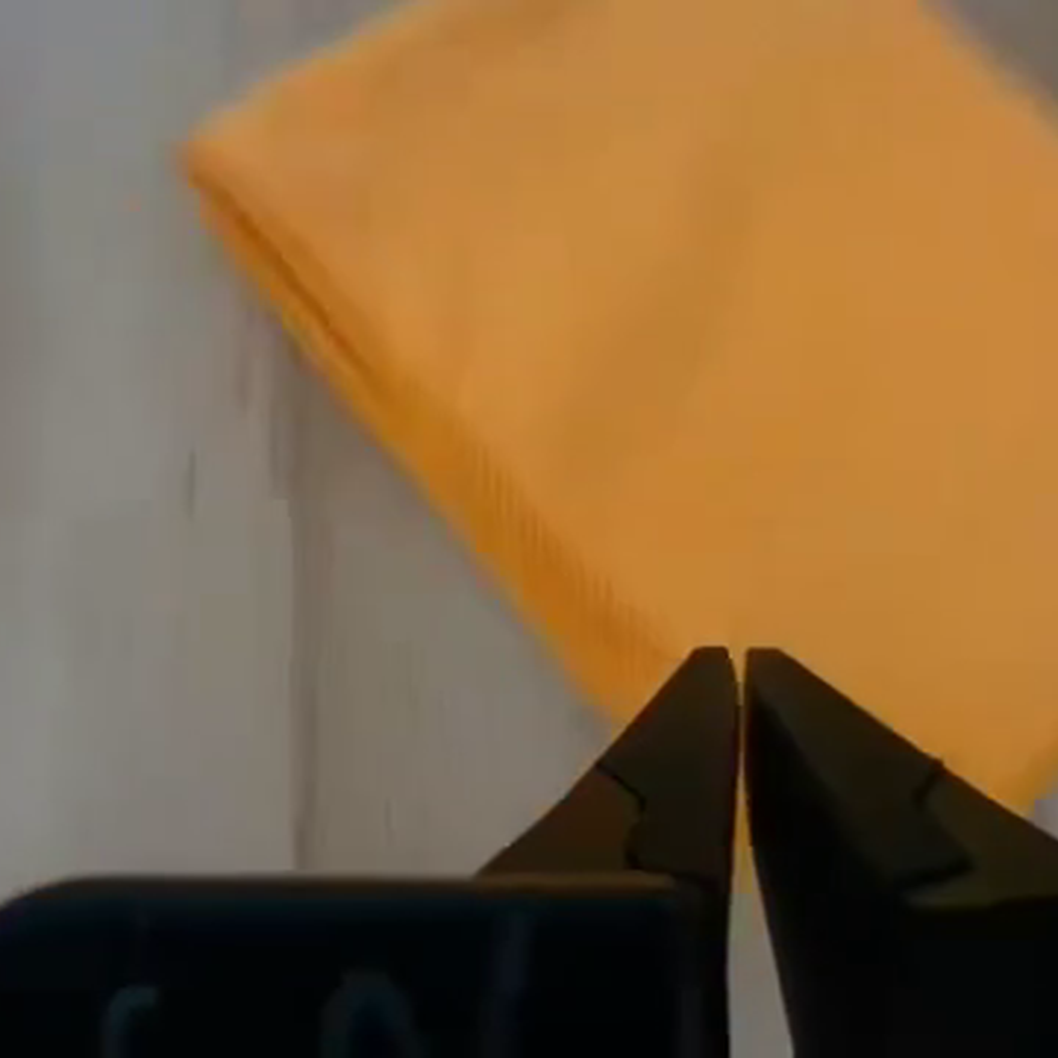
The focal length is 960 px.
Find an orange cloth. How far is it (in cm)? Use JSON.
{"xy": [818, 380], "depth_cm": 18.1}
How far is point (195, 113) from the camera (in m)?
0.213
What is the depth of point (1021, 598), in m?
0.172
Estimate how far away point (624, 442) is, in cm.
17.6
